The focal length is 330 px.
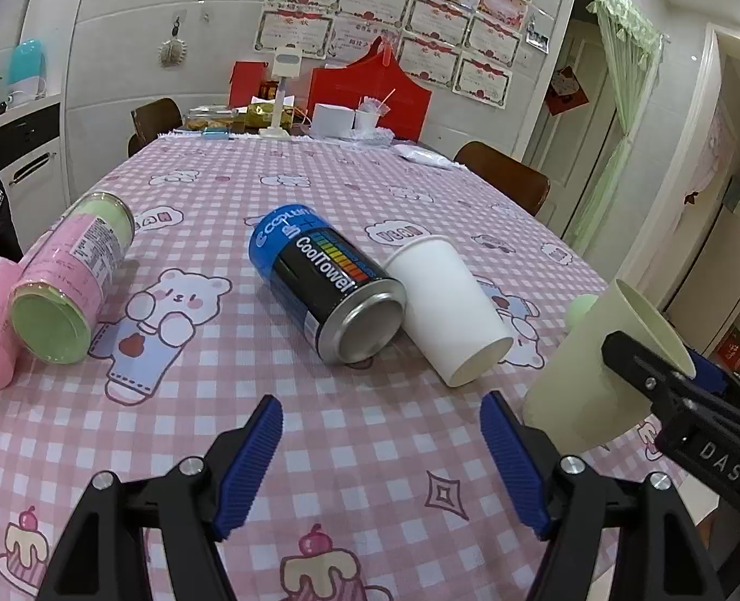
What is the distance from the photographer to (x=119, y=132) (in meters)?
0.922

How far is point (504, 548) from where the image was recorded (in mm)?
128

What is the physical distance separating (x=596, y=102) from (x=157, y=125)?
7.927 ft

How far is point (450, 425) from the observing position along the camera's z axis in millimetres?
191

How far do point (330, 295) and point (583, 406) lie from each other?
15.2cm

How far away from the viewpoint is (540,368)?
0.830 feet

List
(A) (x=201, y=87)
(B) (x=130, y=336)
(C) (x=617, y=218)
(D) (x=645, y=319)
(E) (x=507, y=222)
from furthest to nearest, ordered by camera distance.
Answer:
1. (C) (x=617, y=218)
2. (A) (x=201, y=87)
3. (E) (x=507, y=222)
4. (B) (x=130, y=336)
5. (D) (x=645, y=319)

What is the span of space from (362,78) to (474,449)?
43.68 inches

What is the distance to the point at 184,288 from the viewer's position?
0.235 metres

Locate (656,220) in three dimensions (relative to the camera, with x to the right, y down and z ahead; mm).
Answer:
(1781, -522, 1461)

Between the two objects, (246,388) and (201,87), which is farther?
(201,87)

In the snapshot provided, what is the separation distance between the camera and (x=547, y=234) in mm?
577

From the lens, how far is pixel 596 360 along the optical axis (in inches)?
5.62

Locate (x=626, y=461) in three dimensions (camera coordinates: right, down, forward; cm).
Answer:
(20.2, 12.6, 18.2)

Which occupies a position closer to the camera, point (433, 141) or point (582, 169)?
point (433, 141)

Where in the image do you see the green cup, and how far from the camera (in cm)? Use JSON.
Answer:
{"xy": [588, 377], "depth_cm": 14.5}

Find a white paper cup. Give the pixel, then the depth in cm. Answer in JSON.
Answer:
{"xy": [448, 306], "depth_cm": 20.1}

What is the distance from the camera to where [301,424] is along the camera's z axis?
0.171m

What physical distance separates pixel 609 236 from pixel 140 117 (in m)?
2.506
